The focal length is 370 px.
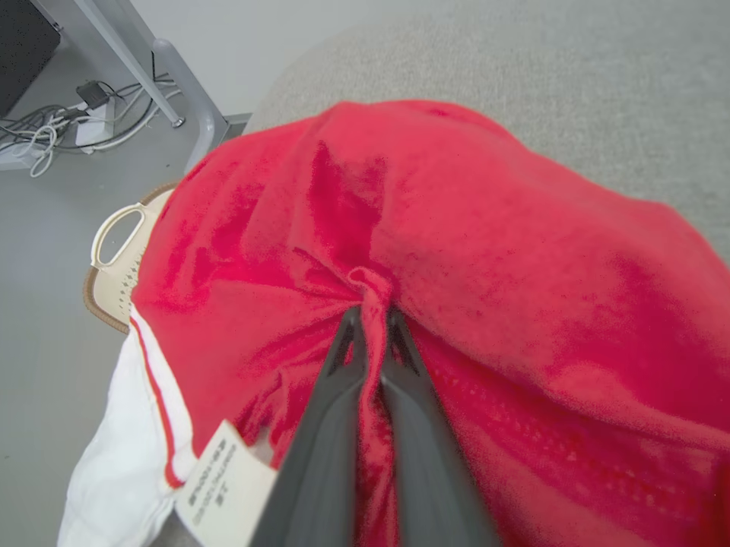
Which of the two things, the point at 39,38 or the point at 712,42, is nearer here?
the point at 712,42

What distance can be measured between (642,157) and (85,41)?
6.877 feet

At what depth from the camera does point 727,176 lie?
0.113 metres

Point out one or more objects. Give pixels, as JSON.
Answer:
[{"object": "red garment", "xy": [504, 267]}, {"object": "small white label", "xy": [223, 494]}]

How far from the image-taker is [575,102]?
0.497 ft

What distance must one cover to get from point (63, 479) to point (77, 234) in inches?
21.57

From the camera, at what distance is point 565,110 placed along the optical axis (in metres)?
0.151

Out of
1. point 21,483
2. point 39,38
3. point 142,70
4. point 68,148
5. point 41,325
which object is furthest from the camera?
point 39,38

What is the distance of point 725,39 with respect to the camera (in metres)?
0.144

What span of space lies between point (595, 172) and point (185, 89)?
794mm

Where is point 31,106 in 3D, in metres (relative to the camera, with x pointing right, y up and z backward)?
(-1.232, 0.618, -1.402)

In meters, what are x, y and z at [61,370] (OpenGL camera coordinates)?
(-0.570, -0.183, -0.704)

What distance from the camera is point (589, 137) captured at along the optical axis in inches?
5.47

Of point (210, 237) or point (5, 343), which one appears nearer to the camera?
point (210, 237)

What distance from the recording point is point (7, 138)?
4.030 feet

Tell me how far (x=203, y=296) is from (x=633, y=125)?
17.8 cm

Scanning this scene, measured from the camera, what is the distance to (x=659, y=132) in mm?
130

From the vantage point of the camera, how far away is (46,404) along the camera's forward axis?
67.9 cm
